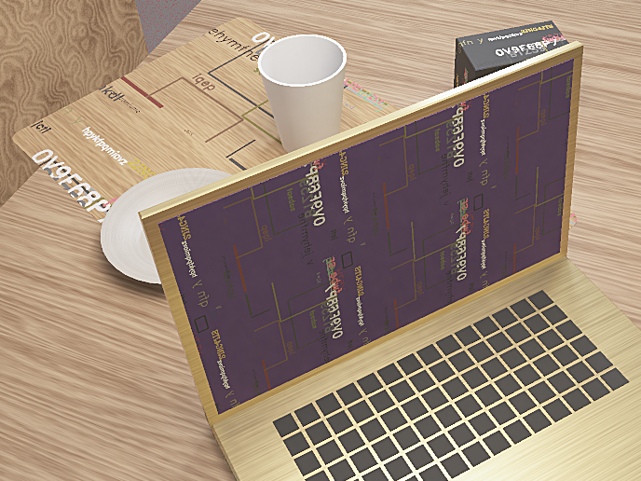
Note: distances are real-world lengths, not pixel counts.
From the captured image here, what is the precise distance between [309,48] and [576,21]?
0.369m

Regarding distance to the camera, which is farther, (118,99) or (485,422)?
(118,99)

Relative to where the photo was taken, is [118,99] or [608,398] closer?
[608,398]

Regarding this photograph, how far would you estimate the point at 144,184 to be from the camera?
0.882 metres

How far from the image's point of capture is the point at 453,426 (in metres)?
0.675

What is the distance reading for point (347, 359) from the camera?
2.376 ft

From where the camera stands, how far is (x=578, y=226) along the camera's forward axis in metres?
0.827

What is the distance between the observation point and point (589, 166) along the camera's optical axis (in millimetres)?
882

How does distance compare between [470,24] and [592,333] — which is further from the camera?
[470,24]

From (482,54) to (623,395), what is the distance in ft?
1.230

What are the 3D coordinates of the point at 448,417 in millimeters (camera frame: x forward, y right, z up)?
(680, 100, -138)

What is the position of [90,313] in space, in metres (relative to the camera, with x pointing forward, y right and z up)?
(0.796, -0.209, -0.067)

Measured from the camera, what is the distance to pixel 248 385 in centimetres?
68.5

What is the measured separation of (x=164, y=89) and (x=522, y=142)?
49.9 centimetres

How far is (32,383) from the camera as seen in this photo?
747 mm

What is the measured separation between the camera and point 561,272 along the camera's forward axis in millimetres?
773

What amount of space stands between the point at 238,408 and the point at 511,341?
23.3cm

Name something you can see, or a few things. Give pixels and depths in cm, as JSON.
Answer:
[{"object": "laptop", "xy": [424, 317], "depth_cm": 74.1}, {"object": "cup", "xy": [305, 103], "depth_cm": 85.4}]
